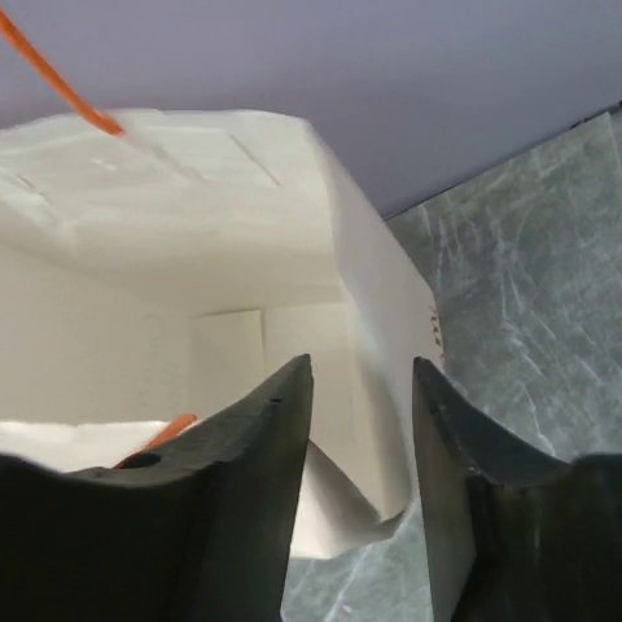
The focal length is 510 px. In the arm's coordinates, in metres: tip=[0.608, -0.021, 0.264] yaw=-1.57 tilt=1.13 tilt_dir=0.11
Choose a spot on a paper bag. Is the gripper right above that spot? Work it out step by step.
Paper bag: at (141, 272)
Where the gripper would land: (442, 411)
Offset right in the picture: about -0.167 m
Offset up in the picture: about 0.077 m
Picture right, in the arm's axes = (cos(yaw), sin(yaw)) = (cos(-1.57), sin(-1.57)) = (0.001, -1.000)
Picture up, in the arm's axes = (-sin(yaw), cos(yaw)) = (1.000, 0.001)
Move = offset right * picture right + offset up * picture up = -0.167 * (0.001, -1.000) + 0.077 * (1.000, 0.001) = (0.077, 0.167) m
Target = tip + move = (0.608, -0.021) + (0.077, 0.167) = (0.685, 0.146) m
Distance to move = sqrt(0.077^2 + 0.167^2) = 0.184 m
Lined up (within 0.02 m)? 0.184 >= 0.02, so no
